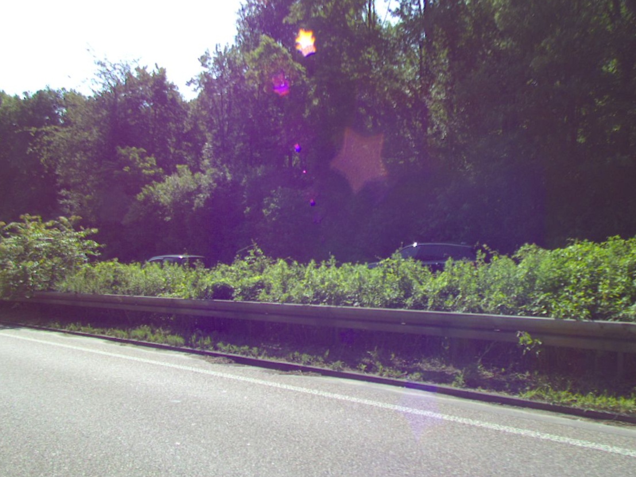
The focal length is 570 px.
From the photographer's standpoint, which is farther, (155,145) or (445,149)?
(155,145)

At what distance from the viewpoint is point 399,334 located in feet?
24.8

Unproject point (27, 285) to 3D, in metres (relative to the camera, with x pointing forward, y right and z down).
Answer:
(15.40, -7.78, 1.22)

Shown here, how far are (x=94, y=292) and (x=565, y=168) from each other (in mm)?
19054

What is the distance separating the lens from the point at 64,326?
45.3ft

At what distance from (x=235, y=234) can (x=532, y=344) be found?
29.9 m

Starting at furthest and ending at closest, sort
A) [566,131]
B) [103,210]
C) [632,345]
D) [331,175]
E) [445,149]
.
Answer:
[103,210] → [331,175] → [445,149] → [566,131] → [632,345]

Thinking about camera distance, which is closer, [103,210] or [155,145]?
[103,210]

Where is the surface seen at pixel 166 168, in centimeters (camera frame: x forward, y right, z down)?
(5822, -1525, -680)

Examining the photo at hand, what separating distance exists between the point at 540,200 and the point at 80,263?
1765 cm

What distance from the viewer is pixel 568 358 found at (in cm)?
684

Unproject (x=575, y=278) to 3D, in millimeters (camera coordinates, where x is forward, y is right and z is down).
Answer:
(6976, 3161, 475)

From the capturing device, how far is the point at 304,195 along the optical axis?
108 feet

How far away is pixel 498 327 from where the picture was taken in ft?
22.0

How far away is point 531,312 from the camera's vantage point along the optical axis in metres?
6.83

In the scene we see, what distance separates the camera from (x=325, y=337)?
8.81 meters

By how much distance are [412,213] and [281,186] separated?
11.3m

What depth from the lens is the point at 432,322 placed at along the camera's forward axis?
724cm

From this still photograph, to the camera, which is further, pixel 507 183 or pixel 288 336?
pixel 507 183

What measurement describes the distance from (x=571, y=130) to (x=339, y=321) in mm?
15687

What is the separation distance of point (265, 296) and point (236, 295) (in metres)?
0.57

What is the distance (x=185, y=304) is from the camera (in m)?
10.6

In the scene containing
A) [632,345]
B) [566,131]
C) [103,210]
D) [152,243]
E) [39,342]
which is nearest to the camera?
[632,345]
